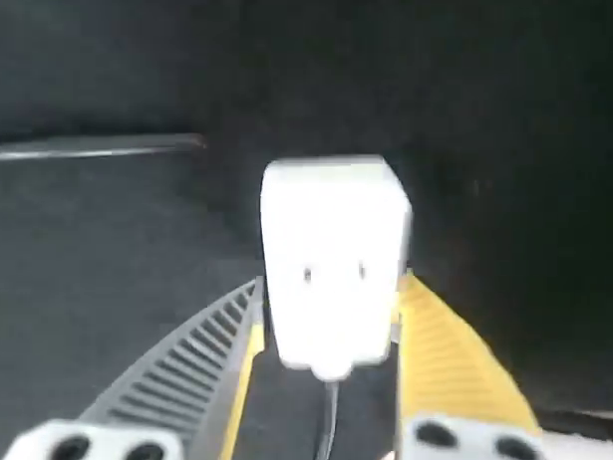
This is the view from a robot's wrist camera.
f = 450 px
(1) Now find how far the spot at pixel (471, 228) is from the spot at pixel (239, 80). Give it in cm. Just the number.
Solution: 7.6
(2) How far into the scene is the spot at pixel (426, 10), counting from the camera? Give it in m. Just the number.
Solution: 0.104
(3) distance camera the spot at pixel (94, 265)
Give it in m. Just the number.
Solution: 0.135
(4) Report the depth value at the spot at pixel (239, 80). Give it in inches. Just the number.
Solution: 4.4
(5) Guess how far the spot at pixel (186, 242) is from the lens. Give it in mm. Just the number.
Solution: 132
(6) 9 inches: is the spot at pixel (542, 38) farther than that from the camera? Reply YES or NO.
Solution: NO
